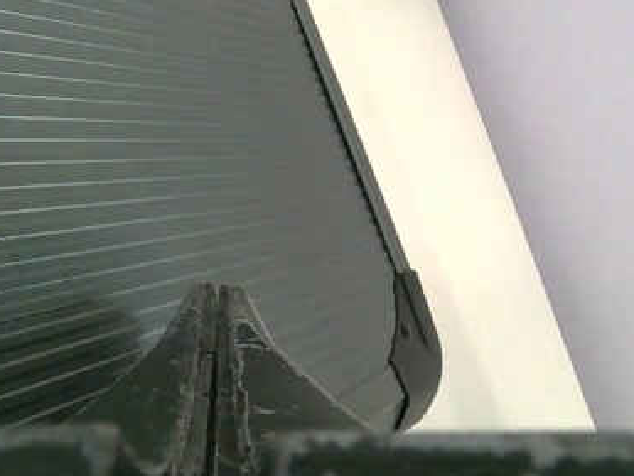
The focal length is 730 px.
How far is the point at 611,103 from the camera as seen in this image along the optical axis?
0.826m

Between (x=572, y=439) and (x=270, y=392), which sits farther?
(x=270, y=392)

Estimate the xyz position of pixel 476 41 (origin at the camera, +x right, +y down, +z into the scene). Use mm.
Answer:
(189, -238, 898)

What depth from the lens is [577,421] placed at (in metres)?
0.728

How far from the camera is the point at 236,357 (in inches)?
4.01

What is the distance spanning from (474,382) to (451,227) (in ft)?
0.436

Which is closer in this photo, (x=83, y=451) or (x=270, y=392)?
(x=83, y=451)

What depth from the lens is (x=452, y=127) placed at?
28.50 inches

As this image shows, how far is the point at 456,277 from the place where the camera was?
0.583 metres

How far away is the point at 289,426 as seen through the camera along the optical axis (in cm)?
8.0

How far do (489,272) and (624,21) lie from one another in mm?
354

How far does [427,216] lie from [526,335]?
0.184 meters

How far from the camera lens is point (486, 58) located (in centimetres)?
89.2

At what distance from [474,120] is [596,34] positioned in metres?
0.171

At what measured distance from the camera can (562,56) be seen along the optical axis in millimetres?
850

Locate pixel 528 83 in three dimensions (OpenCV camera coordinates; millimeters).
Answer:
(241, -179, 868)

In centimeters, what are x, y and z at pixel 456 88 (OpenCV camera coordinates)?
(14.4, -15.8, 78.4)

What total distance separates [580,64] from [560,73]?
0.87 inches

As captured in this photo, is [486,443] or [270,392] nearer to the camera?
[486,443]

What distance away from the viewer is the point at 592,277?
83.4 centimetres

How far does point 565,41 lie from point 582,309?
0.300m
